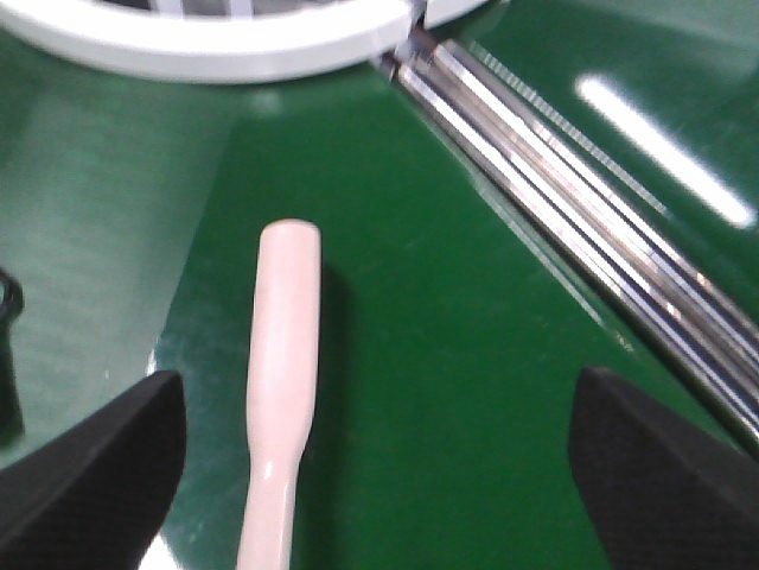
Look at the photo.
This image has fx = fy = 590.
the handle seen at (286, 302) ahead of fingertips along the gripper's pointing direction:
21.5 cm.
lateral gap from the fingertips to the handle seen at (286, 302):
Left by 5.3 cm.
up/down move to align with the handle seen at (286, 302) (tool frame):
Down by 7.3 cm.
